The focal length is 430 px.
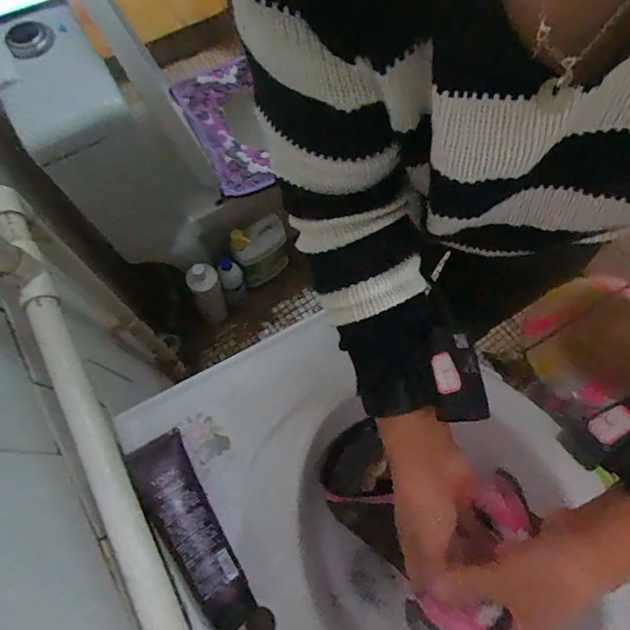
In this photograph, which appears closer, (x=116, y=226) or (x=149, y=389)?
(x=116, y=226)

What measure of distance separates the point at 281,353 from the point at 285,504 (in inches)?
6.47

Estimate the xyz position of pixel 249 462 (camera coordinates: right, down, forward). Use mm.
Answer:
(-70, 157, 461)

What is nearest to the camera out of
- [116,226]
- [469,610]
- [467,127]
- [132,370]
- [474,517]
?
[467,127]

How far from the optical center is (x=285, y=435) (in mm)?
477

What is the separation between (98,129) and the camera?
0.630 m

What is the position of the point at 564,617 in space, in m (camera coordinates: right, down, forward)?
(0.171, 0.207, 0.293)

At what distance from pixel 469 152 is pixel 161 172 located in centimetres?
70.8

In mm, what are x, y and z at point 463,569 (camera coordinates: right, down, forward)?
(114, 195, 328)

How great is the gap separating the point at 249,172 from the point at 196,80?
299mm

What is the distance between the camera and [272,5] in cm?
19.9

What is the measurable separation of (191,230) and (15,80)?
1.383 feet

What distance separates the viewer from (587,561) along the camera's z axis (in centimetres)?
28.5

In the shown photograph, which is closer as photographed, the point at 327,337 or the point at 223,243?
the point at 327,337

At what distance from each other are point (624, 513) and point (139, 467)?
402 millimetres

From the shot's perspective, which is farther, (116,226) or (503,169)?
(116,226)

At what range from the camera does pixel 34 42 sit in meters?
0.589

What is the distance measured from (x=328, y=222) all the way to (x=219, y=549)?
31.1 cm

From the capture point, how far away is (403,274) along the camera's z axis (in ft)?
1.079

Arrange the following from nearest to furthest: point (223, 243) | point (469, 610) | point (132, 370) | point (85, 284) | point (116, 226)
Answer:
point (469, 610)
point (85, 284)
point (116, 226)
point (132, 370)
point (223, 243)

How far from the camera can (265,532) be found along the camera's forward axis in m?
0.439

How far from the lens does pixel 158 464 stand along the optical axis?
17.04 inches

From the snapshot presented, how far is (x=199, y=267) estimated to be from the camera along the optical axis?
3.290ft
